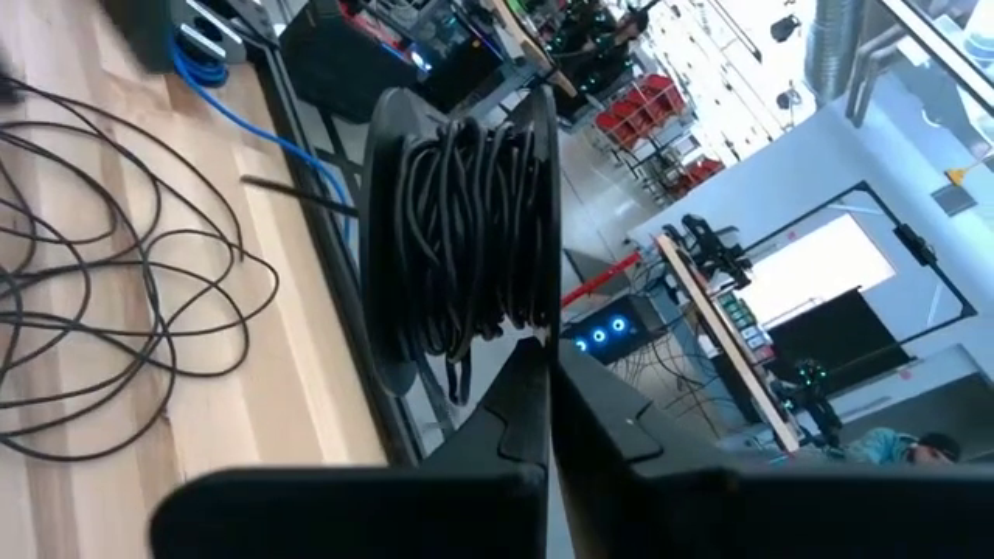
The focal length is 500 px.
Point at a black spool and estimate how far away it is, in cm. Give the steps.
Location: (525, 286)
Edges: (360, 243), (559, 239)
Size in pixels = sqrt((559 - 360)**2 + (243 - 239)**2) = 199 px
True size ~ 4.0 cm
Depth = focal length * true size / size in pixels = 500 * 4.0 / 199 = 10.1 cm
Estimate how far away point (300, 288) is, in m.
0.391
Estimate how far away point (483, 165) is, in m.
0.108
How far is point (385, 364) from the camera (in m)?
0.106
